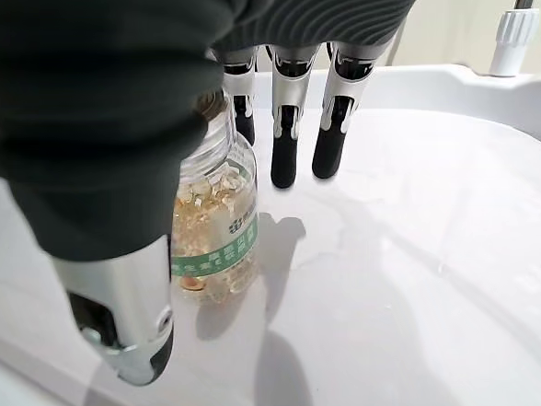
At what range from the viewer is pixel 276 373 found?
0.374ft

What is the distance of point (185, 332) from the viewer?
5.19 inches

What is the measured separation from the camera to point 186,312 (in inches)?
5.53

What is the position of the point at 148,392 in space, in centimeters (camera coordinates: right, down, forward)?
(-4.9, 7.6, 11.3)

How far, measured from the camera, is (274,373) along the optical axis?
114 mm

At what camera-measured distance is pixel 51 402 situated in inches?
4.56

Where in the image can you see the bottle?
(212,224)

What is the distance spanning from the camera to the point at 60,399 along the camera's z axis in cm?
11.6

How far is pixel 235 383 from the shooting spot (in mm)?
112

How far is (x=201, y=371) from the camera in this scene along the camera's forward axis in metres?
0.117
